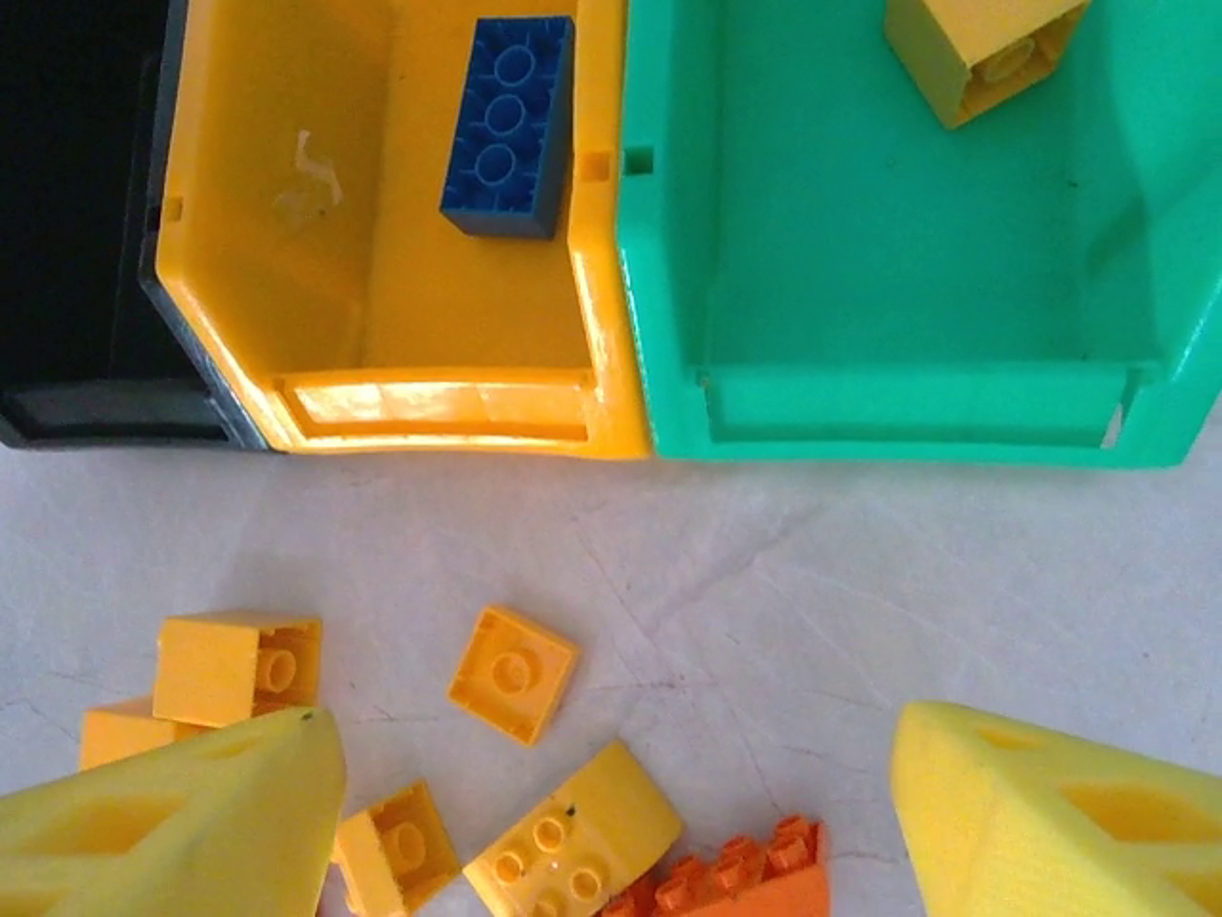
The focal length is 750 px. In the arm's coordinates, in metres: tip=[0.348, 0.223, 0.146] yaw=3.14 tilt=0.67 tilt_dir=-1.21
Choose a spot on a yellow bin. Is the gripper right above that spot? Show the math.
Yellow bin: at (361, 232)
Spot straight below the gripper: (736, 651)
Gap right in the picture ≈ -0.119 m
Gap up in the picture ≈ 0.139 m
Picture right, in the arm's axes = (cos(yaw), sin(yaw)) = (cos(3.14), sin(3.14)) = (-1.000, 0.002)
Picture up, in the arm's axes = (-sin(yaw), cos(yaw)) = (-0.002, -1.000)
Move = gap right * picture right + gap up * picture up = -0.119 * (-1.000, 0.002) + 0.139 * (-0.002, -1.000) = (0.119, -0.139) m
Goal = tip + move = (0.348, 0.223) + (0.119, -0.139) = (0.467, 0.084) m
Distance to move = sqrt(0.119^2 + (-0.139)^2) = 0.183 m
Lined up (within 0.02 m)? 0.183 >= 0.02, so no
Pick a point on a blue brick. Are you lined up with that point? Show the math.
Blue brick: at (508, 128)
Spot straight below the gripper: (736, 651)
Gap right in the picture ≈ -0.060 m
Gap up in the picture ≈ 0.160 m
Picture right, in the arm's axes = (cos(yaw), sin(yaw)) = (cos(3.14), sin(3.14)) = (-1.000, 0.002)
Picture up, in the arm's axes = (-sin(yaw), cos(yaw)) = (-0.002, -1.000)
Move = gap right * picture right + gap up * picture up = -0.060 * (-1.000, 0.002) + 0.160 * (-0.002, -1.000) = (0.060, -0.160) m
Goal = tip + move = (0.348, 0.223) + (0.060, -0.160) = (0.408, 0.063) m
Distance to move = sqrt(0.060^2 + (-0.160)^2) = 0.171 m
Lined up (within 0.02 m)? 0.171 >= 0.02, so no
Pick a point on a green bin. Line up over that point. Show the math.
Green bin: at (860, 287)
Spot straight below the gripper: (736, 651)
Gap right in the picture ≈ 0.041 m
Gap up in the picture ≈ 0.103 m
Picture right, in the arm's axes = (cos(yaw), sin(yaw)) = (cos(3.14), sin(3.14)) = (-1.000, 0.002)
Picture up, in the arm's axes = (-sin(yaw), cos(yaw)) = (-0.002, -1.000)
Move = gap right * picture right + gap up * picture up = 0.041 * (-1.000, 0.002) + 0.103 * (-0.002, -1.000) = (-0.041, -0.103) m
Goal = tip + move = (0.348, 0.223) + (-0.041, -0.103) = (0.307, 0.120) m
Distance to move = sqrt((-0.041)^2 + (-0.103)^2) = 0.111 m
Lined up to begin with (within 0.02 m)? 0.111 >= 0.02, so no
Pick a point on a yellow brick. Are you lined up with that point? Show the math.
Yellow brick: at (978, 48)
Spot straight below the gripper: (736, 651)
Gap right in the picture ≈ 0.071 m
Gap up in the picture ≈ 0.148 m
Picture right, in the arm's axes = (cos(yaw), sin(yaw)) = (cos(3.14), sin(3.14)) = (-1.000, 0.002)
Picture up, in the arm's axes = (-sin(yaw), cos(yaw)) = (-0.002, -1.000)
Move = gap right * picture right + gap up * picture up = 0.071 * (-1.000, 0.002) + 0.148 * (-0.002, -1.000) = (-0.071, -0.148) m
Goal = tip + move = (0.348, 0.223) + (-0.071, -0.148) = (0.277, 0.075) m
Distance to move = sqrt((-0.071)^2 + (-0.148)^2) = 0.164 m
Lined up (within 0.02 m)? 0.164 >= 0.02, so no
